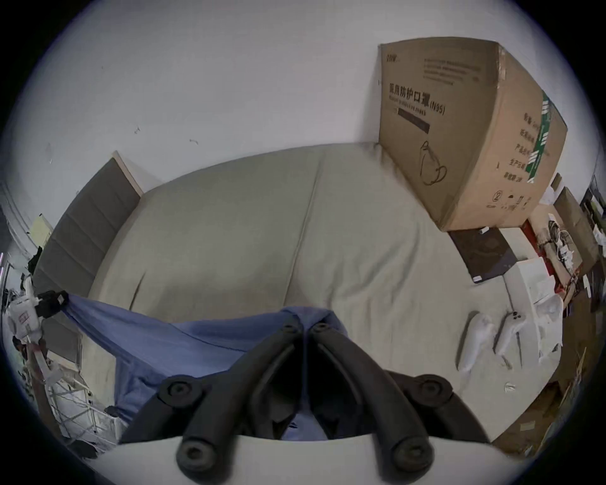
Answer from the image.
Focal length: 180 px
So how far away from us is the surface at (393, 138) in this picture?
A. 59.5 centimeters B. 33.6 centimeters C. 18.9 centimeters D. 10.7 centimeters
A
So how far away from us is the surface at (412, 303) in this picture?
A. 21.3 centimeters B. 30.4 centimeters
B
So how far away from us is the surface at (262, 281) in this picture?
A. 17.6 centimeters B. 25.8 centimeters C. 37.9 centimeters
C
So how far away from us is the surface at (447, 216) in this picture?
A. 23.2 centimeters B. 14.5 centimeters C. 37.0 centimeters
C
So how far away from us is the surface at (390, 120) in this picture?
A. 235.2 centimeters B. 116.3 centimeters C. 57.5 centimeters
C
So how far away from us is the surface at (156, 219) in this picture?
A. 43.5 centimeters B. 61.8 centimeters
B
